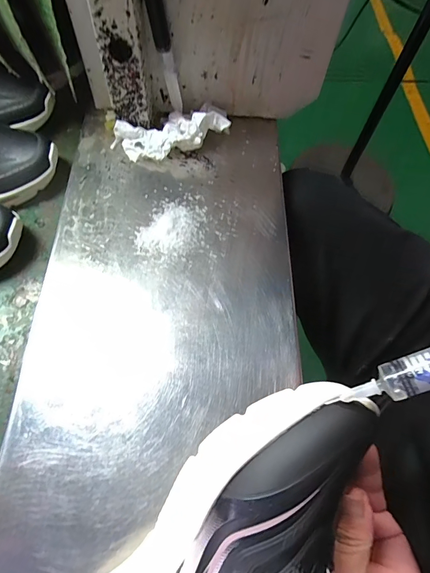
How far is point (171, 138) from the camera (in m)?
0.371
